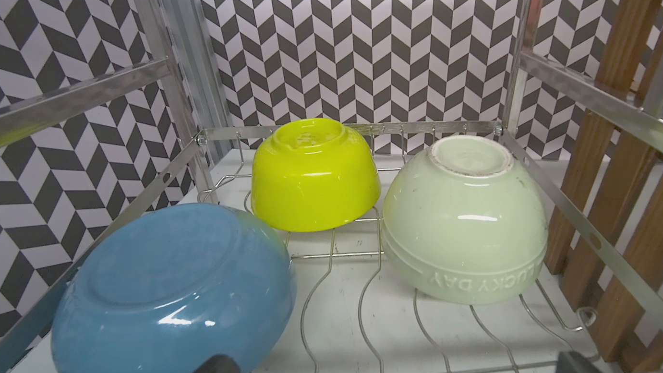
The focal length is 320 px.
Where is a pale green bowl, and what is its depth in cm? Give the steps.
Pixel: (463, 213)
Opposite edges: (463, 303), (466, 135)
Span in pixels = √((466 − 463)² + (303 − 135)²) = 168 px
Physical span ≈ 10.7 cm
Depth = focal length × physical span / span in pixels = 320 × 10.7 / 168 = 20.4 cm
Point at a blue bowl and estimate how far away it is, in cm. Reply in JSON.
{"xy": [181, 292], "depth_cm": 15.7}
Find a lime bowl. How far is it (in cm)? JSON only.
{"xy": [316, 187], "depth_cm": 25.3}
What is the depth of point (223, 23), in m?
0.418
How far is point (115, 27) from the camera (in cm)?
32.8
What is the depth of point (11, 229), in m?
0.253
